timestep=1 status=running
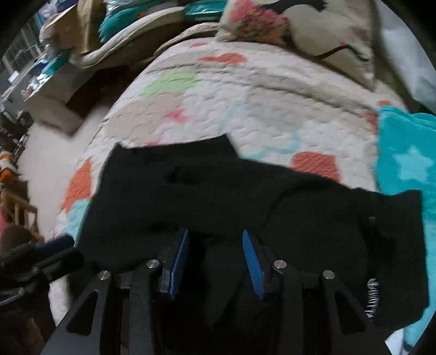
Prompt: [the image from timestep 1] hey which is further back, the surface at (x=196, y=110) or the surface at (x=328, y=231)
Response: surface at (x=196, y=110)

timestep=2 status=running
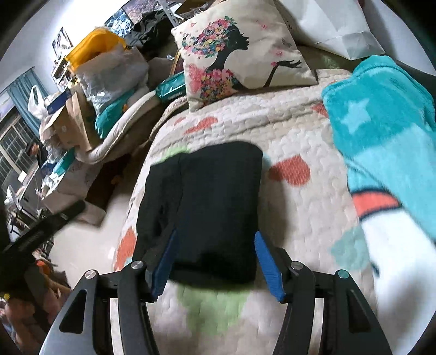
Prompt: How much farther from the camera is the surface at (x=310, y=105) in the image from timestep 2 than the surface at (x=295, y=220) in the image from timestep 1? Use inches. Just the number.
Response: 5.7

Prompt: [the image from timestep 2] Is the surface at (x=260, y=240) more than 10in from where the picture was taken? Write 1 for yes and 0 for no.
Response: 0

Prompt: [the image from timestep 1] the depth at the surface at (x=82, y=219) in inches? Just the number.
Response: 6.3

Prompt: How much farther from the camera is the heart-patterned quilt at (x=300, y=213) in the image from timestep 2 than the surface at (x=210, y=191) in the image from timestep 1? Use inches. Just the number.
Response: 2.1

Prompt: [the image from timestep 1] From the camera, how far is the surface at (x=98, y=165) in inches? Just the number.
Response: 7.4

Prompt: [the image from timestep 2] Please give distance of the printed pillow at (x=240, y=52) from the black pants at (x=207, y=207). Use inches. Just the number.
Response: 15.5

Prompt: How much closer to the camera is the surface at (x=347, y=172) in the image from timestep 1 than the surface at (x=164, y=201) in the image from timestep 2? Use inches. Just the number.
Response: 2.7

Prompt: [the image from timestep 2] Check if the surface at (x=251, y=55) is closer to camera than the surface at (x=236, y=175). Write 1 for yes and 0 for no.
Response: 0

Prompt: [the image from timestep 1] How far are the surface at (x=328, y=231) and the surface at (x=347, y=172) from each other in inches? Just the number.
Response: 3.6

